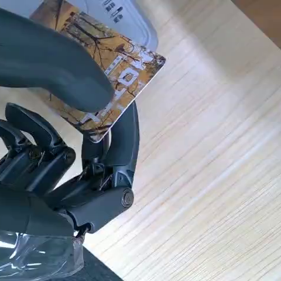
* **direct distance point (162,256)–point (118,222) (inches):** 2.2
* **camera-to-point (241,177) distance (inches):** 8.7
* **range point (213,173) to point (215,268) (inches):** 3.8
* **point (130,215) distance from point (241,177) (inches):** 3.9
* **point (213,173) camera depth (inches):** 8.5
